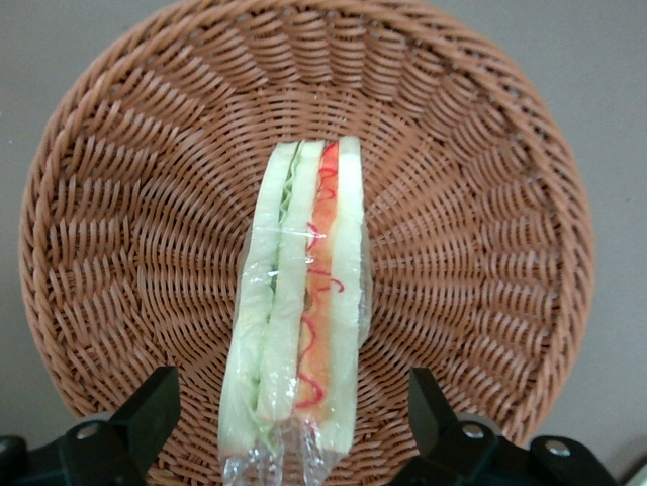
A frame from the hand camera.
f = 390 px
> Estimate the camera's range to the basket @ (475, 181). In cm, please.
22.4 cm.
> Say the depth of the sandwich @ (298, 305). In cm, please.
About 15.5 cm from the camera.
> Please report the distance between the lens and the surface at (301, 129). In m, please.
Maybe 0.223 m.
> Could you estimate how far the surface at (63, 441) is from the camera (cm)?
Around 10.1 cm.
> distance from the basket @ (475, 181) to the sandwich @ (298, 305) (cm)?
approx 13.3 cm
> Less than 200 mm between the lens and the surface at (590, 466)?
yep
